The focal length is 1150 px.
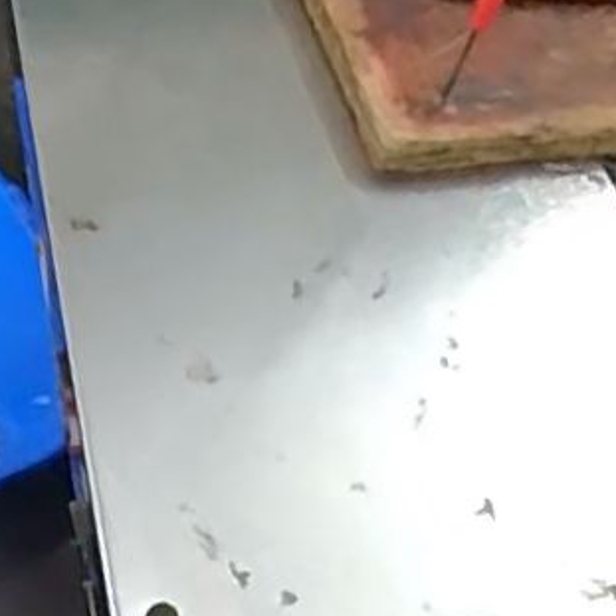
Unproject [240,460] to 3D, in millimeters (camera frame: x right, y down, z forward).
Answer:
(-23, 51, 389)

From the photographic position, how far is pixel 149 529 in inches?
14.42

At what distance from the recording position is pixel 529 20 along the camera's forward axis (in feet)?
1.729

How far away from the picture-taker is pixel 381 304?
0.438 m

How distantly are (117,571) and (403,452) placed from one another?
106mm

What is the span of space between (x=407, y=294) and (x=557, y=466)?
0.264 ft

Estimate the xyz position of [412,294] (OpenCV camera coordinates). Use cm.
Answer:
(3.8, -0.6, 44.2)

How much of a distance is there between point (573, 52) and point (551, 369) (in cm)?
16.2

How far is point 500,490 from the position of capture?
40.2cm

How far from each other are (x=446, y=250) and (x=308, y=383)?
0.085 metres

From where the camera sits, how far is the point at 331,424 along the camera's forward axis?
402 mm

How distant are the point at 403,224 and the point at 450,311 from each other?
46mm

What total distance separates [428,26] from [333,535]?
24.4 centimetres

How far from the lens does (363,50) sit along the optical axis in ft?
1.635

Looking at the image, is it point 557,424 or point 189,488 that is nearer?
point 189,488

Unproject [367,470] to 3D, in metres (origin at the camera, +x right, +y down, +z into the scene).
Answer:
(0.019, 0.054, 0.395)

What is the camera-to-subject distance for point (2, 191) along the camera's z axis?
1.156 meters

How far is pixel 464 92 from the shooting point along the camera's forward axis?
48.5 centimetres

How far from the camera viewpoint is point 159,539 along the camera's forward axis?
0.365m

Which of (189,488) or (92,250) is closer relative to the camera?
(189,488)
